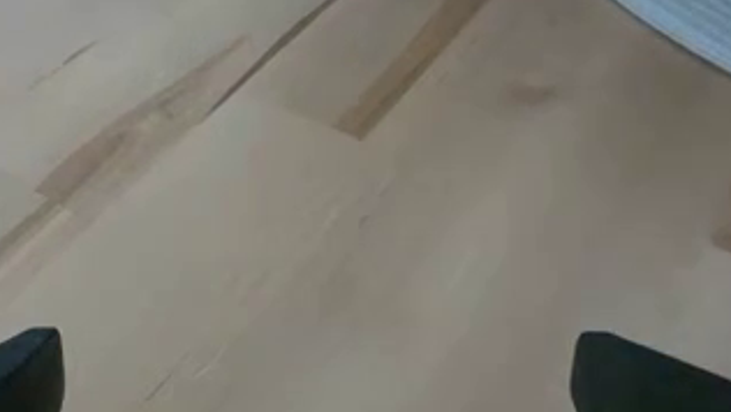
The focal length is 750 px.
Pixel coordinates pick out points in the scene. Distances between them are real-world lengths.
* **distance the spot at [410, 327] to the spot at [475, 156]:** 5.9 cm
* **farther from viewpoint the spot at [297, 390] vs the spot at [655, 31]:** the spot at [655, 31]
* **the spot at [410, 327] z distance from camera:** 17.2 cm
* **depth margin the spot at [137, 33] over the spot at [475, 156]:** 3.3 cm
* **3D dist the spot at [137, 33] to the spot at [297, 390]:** 14.2 cm
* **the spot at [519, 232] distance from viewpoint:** 19.3 cm
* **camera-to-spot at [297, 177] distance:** 20.2 cm
